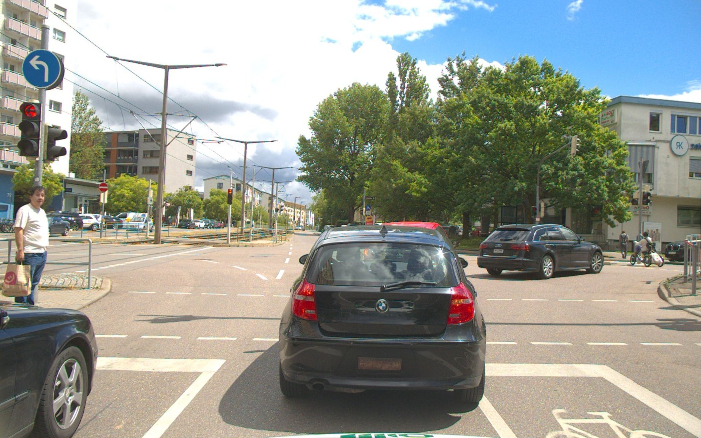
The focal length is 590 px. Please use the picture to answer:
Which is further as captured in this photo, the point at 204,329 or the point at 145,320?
the point at 145,320

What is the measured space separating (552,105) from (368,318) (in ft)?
117

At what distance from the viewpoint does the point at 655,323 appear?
29.0 feet

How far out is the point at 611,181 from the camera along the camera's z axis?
3639 cm

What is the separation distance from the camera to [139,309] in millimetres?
9574

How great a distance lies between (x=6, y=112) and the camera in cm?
6506

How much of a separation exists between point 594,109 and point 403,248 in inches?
1411

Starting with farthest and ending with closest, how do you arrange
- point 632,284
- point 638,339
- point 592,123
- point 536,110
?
point 592,123 > point 536,110 > point 632,284 > point 638,339

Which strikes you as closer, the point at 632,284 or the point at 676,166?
the point at 632,284

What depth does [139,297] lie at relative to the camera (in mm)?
10935

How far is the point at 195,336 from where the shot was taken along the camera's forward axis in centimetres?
740

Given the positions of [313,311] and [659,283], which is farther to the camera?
[659,283]

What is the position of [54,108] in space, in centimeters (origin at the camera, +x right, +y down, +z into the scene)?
(-3639, -1228, 7102)

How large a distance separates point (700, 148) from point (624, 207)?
486 inches

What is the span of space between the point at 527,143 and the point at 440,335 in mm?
37589

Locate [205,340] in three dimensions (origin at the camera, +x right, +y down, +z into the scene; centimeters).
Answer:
(-184, 146, 720)

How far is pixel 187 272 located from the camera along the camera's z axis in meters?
16.0

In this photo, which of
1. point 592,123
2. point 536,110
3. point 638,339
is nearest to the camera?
point 638,339

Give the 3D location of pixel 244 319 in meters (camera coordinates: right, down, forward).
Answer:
(-1.63, 1.45, 8.59)

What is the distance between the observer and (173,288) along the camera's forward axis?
12129 millimetres

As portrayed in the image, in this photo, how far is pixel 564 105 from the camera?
118 feet

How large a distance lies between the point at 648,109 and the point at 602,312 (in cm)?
3819

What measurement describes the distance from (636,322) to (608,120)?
3862cm
